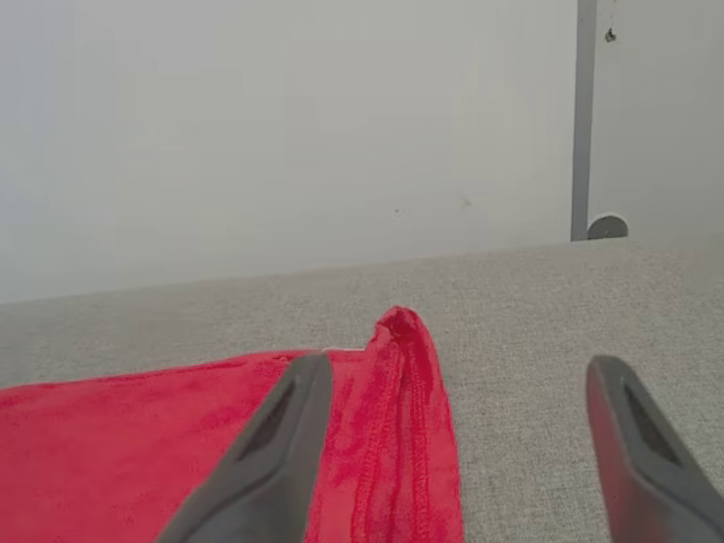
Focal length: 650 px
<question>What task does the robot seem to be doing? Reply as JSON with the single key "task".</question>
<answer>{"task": "handling or folding a piece of fabric"}</answer>
<question>From the pale wall at pixel [72, 25], how far is the spot at pixel [493, 187]? Use a full sentence.</question>
<answer>The estimated distance from the spot at pixel [493, 187] to the pale wall at pixel [72, 25] is 368 mm.</answer>
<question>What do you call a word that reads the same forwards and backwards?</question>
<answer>A palindrome</answer>
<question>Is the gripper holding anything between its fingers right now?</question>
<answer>No, the fingers are open with nothing gripped between them.</answer>
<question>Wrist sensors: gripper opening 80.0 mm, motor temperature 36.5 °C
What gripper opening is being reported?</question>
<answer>80.0 mm</answer>
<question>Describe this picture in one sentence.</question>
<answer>Two open gripper fingers reach over a red cloth with a folded edge, lying on a grey textured surface in front of a pale wall.</answer>
